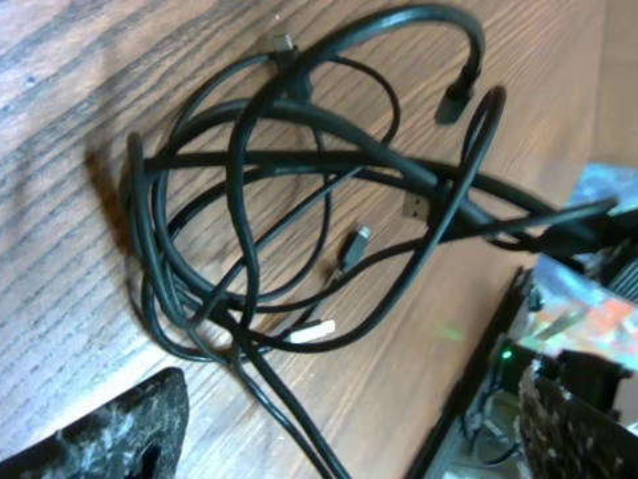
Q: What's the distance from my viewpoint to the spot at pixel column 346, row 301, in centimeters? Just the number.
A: 29.9
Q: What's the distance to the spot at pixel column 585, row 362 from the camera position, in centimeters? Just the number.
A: 44.8
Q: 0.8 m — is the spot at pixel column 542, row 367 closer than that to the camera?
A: Yes
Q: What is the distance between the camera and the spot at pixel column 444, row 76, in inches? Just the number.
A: 13.0
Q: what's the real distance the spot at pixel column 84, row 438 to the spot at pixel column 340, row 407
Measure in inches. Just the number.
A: 11.1
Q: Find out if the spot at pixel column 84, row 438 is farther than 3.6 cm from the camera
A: Yes
